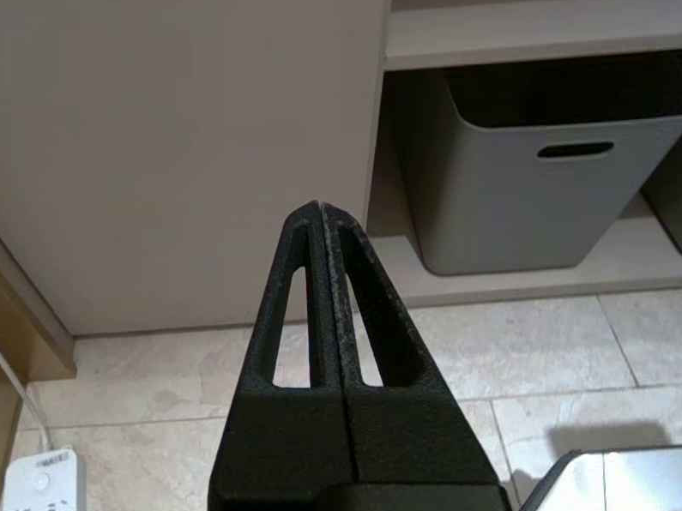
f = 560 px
How far into the scene is the power strip at (42, 489), counting from the camera? A rough figure will do.
647 mm

how far away is pixel (522, 235) from the camera in this shot
A rough figure will do.
771 mm

Does pixel (10, 432) fall at a range of less than 300 mm from the camera? (Y/N)
N

What is the distance between the camera and pixel (376, 123)? A rough figure will do.
529 mm

between pixel (146, 271) and pixel (94, 358) which is further from camera
Pixel (94, 358)

